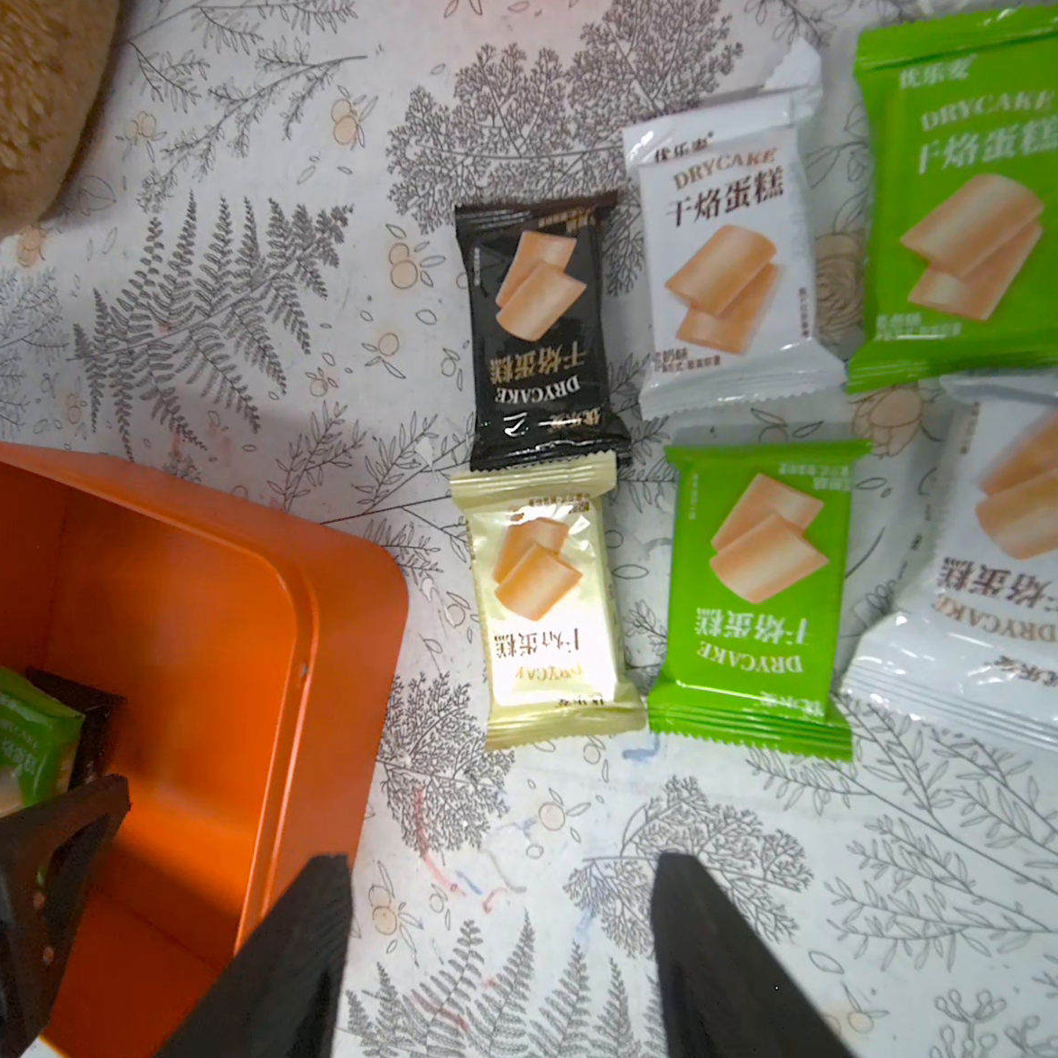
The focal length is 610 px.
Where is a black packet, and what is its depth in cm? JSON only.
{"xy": [542, 381], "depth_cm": 18.8}
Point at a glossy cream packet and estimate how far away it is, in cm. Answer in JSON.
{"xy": [542, 577], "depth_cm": 18.7}
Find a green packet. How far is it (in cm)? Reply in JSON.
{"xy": [975, 84], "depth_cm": 14.8}
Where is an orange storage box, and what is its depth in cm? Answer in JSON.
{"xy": [90, 570], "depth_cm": 28.0}
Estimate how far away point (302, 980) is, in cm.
7.4
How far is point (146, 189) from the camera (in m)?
0.27
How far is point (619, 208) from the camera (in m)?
0.19
